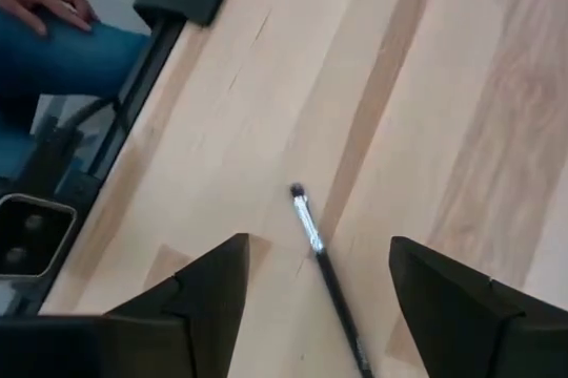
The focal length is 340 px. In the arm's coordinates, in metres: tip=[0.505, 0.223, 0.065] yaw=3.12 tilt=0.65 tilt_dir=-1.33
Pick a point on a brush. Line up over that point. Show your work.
Brush: at (323, 264)
Going straight down, the gripper lands at: (336, 261)
Offset right in the image ≈ -0.006 m
Offset up in the image ≈ -0.001 m
Image right, in the arm's axes = (cos(yaw), sin(yaw)) = (cos(3.12), sin(3.12)) = (-1.000, 0.022)
Image up, in the arm's axes = (-sin(yaw), cos(yaw)) = (-0.022, -1.000)
Move = offset right · image right + offset up · image up = -0.006 · (-1.000, 0.022) + (-0.001) · (-0.022, -1.000) = (0.006, 0.001) m
New position = tip + move = (0.505, 0.223) + (0.006, 0.001) = (0.511, 0.224) m
Length of the move = √(0.006² + 0.001²) = 0.006 m
Lined up to begin with (within 0.02 m)? 0.006 < 0.02, so yes
